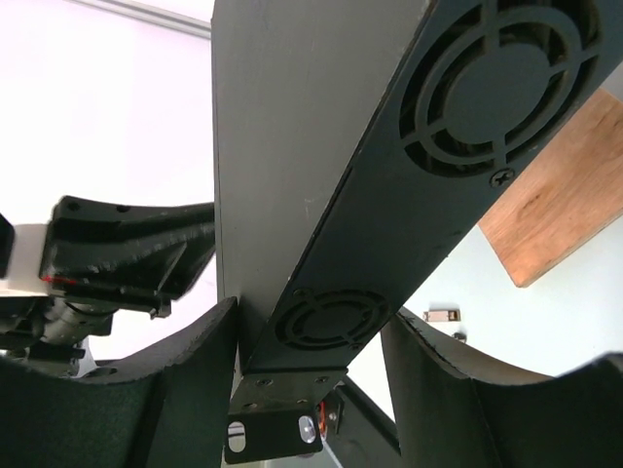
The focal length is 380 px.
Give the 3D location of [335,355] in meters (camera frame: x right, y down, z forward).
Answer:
(0.007, 0.046, 0.148)

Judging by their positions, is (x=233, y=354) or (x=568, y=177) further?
(x=568, y=177)

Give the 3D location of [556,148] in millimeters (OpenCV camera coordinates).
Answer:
(225, -82, 354)

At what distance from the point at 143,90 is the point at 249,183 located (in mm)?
854

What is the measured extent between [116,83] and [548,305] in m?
0.923

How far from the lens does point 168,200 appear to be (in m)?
0.915

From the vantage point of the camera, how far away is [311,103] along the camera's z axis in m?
0.103

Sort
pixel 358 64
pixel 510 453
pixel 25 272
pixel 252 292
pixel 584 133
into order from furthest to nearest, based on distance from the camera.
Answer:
pixel 584 133, pixel 25 272, pixel 252 292, pixel 358 64, pixel 510 453

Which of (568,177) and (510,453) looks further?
(568,177)

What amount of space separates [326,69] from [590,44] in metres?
0.054

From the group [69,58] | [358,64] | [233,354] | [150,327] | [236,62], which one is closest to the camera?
[358,64]

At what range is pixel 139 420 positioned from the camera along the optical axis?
0.058 meters

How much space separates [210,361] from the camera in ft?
0.314

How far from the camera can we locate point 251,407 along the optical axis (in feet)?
0.552

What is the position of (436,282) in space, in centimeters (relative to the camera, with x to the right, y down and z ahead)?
(16.0, 6.1, 50.4)

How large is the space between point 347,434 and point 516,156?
2.290 ft

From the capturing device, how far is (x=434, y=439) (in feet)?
0.257

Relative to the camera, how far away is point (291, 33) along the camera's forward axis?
128mm

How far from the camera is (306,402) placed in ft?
0.581

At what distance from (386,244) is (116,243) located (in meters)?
0.240

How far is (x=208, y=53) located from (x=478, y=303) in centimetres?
83.0

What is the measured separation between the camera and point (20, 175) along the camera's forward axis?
0.799 meters
